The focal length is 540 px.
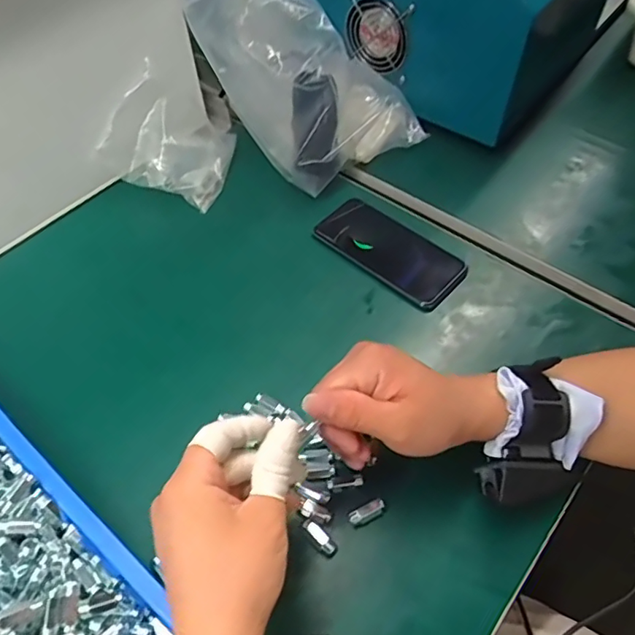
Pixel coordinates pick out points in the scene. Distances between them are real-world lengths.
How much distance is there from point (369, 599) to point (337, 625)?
0.091 ft

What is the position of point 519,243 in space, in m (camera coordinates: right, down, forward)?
(0.212, -0.078, 0.568)

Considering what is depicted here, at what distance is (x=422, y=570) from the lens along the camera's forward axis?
389 mm

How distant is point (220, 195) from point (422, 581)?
1.447 feet

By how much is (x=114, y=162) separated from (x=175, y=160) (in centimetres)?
6.5

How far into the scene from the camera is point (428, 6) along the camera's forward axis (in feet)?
2.359

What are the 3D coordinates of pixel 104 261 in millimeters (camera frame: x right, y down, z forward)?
(-235, -61, 594)

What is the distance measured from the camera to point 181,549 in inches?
11.40

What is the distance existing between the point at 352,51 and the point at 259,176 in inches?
8.14

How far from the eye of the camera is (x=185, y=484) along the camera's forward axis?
30.5cm

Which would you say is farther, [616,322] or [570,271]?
[570,271]

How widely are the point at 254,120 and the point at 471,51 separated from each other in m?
0.306

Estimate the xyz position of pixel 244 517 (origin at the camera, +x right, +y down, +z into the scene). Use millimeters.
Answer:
(-40, 109, 295)

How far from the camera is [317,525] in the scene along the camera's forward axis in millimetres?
395

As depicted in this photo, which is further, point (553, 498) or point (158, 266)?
point (158, 266)

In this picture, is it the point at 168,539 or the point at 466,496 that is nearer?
the point at 168,539

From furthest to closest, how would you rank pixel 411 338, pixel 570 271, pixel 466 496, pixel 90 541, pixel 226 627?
pixel 570 271 → pixel 411 338 → pixel 466 496 → pixel 90 541 → pixel 226 627

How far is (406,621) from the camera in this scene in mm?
371

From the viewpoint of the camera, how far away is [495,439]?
1.253 ft

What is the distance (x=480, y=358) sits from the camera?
494mm

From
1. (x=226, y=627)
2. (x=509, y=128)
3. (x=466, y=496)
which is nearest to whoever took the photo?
(x=226, y=627)

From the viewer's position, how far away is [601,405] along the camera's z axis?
366 mm

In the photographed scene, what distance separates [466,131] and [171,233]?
58.4 cm
